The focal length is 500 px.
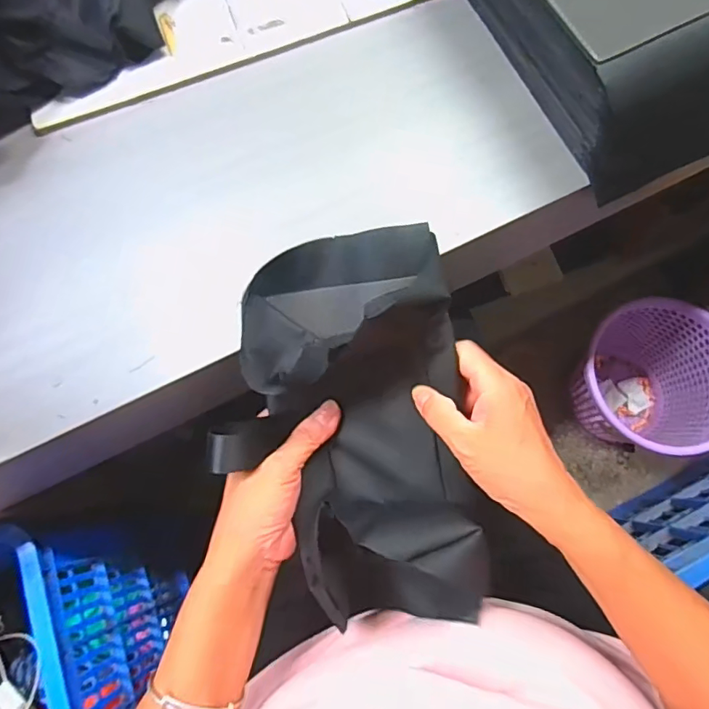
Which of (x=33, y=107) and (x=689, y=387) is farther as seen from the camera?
(x=689, y=387)

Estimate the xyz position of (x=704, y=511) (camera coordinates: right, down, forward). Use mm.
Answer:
(555, 244, 759)

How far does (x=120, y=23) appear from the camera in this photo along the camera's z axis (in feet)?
1.54

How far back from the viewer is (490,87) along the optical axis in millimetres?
464

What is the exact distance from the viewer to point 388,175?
47.1 cm

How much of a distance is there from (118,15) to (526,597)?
2.130 ft

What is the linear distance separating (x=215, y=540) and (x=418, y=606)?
0.15 metres

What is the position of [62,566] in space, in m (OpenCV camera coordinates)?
(-0.322, 0.234, 0.622)

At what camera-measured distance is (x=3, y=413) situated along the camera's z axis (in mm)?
447

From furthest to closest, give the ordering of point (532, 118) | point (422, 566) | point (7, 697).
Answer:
1. point (7, 697)
2. point (532, 118)
3. point (422, 566)

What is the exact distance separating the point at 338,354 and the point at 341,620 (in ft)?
0.64

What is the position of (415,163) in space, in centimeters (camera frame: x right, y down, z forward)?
(6.2, -18.9, 46.8)

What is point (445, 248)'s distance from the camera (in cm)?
43.6

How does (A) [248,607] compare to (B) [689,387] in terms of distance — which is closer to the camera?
(A) [248,607]

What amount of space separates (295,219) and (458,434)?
263 millimetres

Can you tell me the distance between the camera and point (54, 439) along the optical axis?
439mm

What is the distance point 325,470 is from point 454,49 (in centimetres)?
42.5

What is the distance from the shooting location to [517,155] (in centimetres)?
44.9

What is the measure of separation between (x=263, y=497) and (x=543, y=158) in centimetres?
37.9

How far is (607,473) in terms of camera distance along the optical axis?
3.438 ft

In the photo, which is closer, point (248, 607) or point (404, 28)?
point (248, 607)

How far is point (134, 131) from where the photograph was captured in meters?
0.50

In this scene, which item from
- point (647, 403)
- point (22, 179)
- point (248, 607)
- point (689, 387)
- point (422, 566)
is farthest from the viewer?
point (647, 403)
